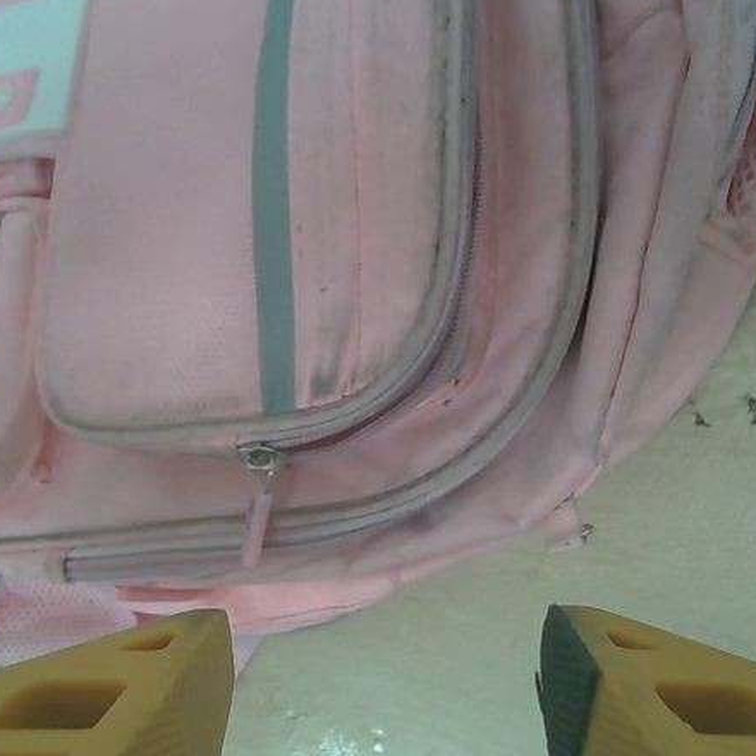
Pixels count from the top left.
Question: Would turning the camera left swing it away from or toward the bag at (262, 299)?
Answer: Toward

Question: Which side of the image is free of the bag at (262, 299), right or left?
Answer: Right

